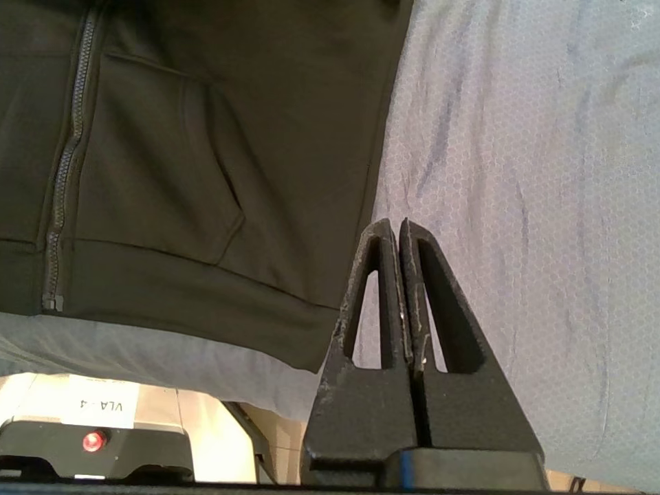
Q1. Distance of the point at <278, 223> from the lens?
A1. 33.6 cm

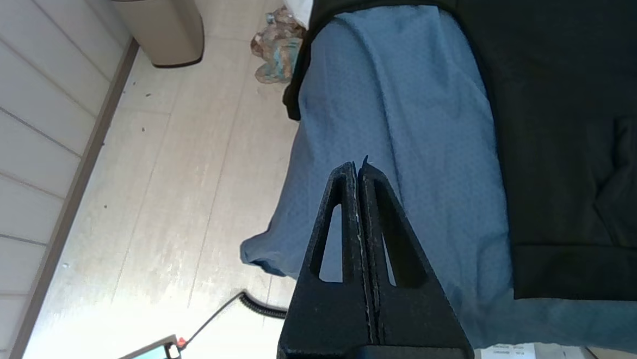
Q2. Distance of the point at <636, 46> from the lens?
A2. 44.9 cm

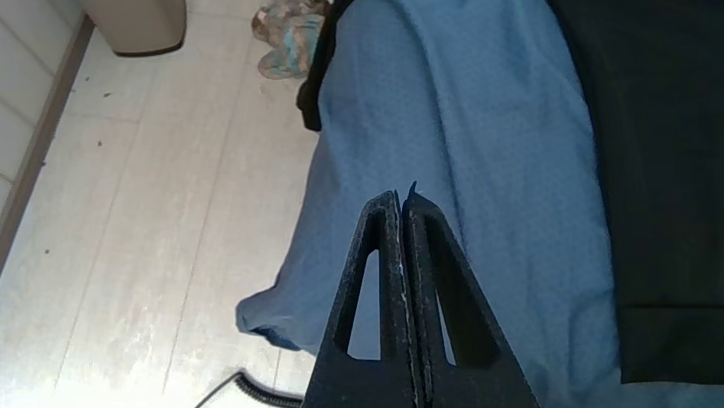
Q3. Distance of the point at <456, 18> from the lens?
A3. 47.0 cm

